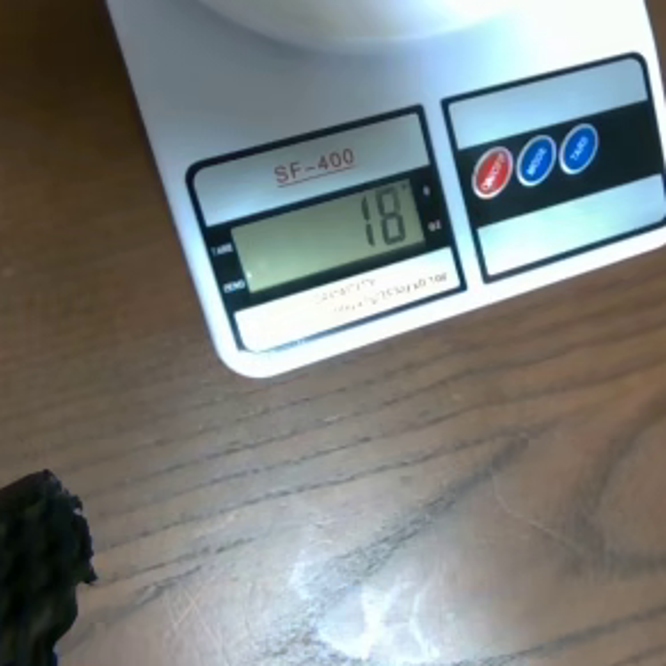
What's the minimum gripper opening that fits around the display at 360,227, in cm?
1.8
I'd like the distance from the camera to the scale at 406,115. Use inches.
8.2
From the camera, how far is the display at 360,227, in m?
0.209
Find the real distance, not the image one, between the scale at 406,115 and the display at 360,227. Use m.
0.034
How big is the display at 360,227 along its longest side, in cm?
5.1
